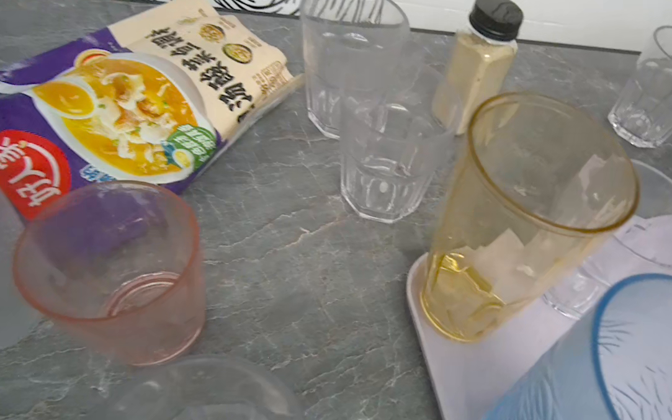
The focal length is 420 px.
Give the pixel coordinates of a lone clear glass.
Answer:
[666,89]

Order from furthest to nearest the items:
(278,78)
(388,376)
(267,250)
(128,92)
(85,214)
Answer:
(278,78)
(128,92)
(267,250)
(388,376)
(85,214)

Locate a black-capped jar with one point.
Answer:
(479, 62)

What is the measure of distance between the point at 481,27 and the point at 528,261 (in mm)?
222

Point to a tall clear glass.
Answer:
[357, 56]

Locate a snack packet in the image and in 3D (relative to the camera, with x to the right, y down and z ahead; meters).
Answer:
[118,95], at (-0.159, -0.078, 0.352)

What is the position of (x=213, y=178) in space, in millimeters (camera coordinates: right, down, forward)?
(-91, -20, 341)

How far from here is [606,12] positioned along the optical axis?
0.542 metres

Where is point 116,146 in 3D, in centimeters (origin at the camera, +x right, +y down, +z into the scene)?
(-15.4, -4.0, 33.5)

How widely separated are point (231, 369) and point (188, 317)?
0.044 meters

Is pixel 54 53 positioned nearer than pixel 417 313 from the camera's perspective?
No

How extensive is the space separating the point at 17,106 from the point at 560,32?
1.965ft

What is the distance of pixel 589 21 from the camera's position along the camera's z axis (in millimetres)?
549

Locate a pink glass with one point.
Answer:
(112,277)

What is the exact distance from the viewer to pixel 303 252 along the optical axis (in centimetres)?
30.8

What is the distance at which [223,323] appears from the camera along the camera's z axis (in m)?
0.273

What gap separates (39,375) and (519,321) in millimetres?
295

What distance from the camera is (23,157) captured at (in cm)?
32.8

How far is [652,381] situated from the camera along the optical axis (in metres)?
0.171

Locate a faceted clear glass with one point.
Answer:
(389, 160)

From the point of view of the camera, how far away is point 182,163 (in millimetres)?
327

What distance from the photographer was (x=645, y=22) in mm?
551
